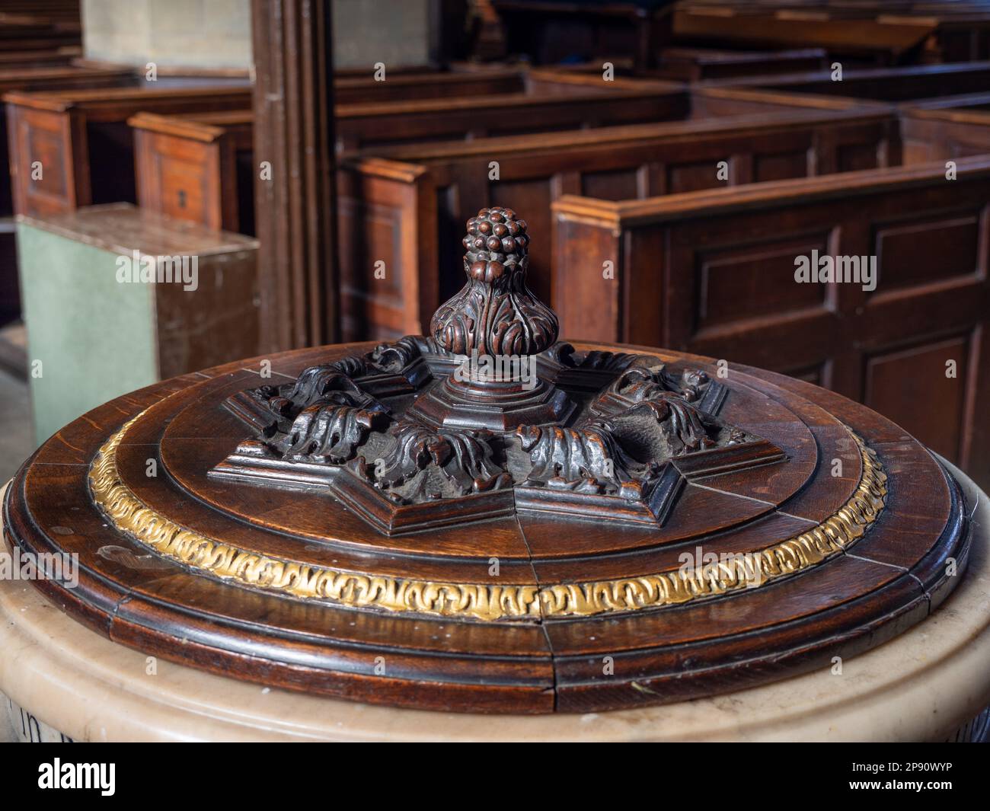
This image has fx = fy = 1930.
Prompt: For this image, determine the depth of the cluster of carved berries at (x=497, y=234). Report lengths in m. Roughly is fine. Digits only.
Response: 1.6

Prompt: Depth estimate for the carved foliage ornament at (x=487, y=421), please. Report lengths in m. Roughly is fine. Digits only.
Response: 1.6

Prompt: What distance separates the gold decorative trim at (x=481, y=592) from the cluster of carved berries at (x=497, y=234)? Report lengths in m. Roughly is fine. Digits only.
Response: 0.3

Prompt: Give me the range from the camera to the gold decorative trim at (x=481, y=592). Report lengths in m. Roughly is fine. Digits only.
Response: 1.4

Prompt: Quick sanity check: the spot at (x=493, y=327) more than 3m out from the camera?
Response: no

